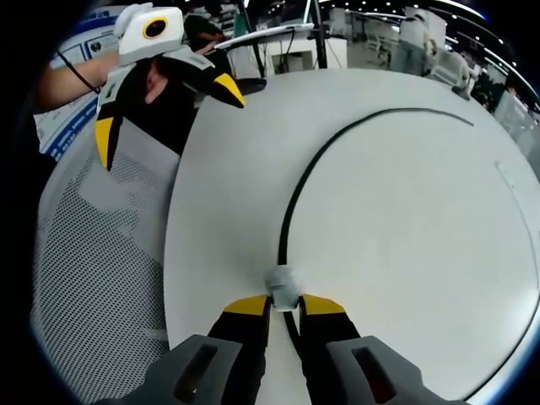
camera to point [153, 218] longer than camera to point [283, 220]? (Y/N)
Answer: Y
Which is further into the scene, point [417, 231] or point [423, 273]?
Answer: point [417, 231]
Give me the range from the camera to point [400, 230].
Answer: 5.2 inches
Please give distance of point [417, 231] from point [423, 249].
Answer: 0.7 inches
